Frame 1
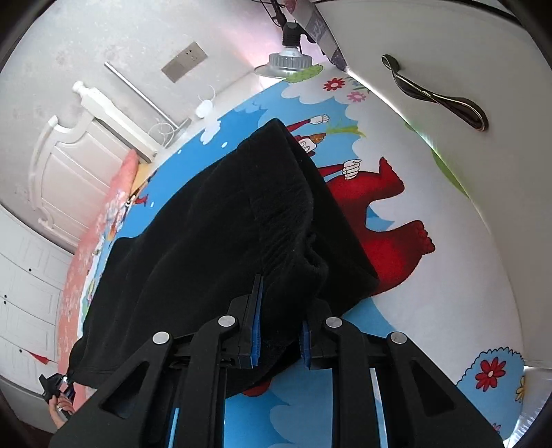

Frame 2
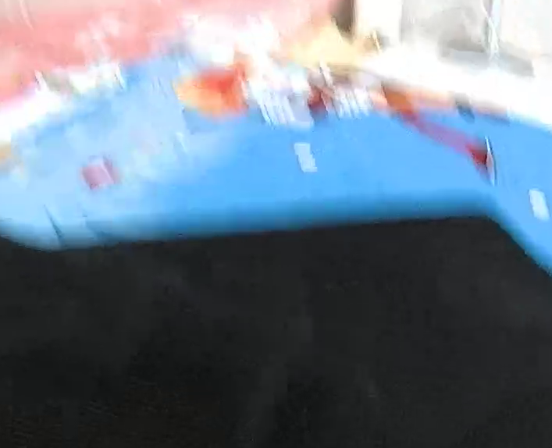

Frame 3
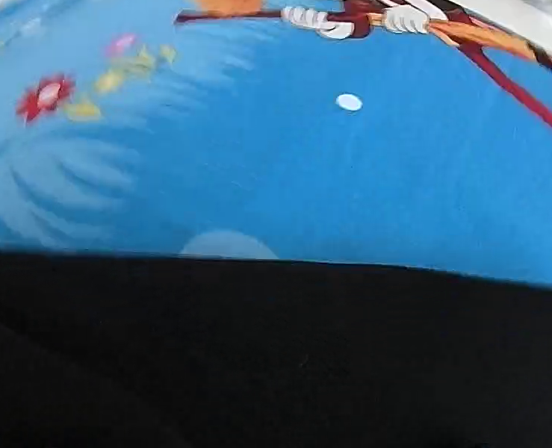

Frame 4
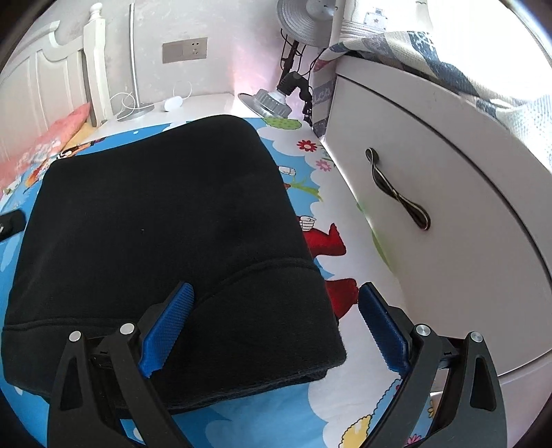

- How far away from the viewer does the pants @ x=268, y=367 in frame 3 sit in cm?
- 12.3 centimetres.
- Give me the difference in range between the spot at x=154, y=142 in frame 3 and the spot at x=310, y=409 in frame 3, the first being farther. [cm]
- 8.7 centimetres.
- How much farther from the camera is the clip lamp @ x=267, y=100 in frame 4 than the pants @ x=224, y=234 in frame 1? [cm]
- 29.8 centimetres.
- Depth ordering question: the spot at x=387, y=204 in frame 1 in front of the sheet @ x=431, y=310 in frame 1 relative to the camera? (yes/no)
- No.
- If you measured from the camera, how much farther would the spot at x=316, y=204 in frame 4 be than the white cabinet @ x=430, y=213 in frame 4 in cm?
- 10.1 centimetres.
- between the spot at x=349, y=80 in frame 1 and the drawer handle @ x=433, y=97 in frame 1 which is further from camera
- The spot at x=349, y=80 in frame 1.
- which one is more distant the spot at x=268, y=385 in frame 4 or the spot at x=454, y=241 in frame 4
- The spot at x=454, y=241 in frame 4.
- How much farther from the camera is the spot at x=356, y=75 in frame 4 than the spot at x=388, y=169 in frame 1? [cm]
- 5.9 centimetres.
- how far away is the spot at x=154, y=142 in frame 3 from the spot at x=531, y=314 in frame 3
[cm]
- 16.9 centimetres.
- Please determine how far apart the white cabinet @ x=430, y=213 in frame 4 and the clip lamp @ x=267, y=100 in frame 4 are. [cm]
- 48.0 centimetres.
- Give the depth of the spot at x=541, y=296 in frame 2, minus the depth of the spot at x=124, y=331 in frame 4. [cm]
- 13.7 centimetres.
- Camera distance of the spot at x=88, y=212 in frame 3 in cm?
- 17.8 centimetres.
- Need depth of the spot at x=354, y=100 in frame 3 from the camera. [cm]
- 22.8 centimetres.
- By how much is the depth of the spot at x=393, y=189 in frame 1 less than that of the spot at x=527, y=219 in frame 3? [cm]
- 4.2 centimetres.
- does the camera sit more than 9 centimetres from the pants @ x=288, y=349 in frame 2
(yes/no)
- Yes.
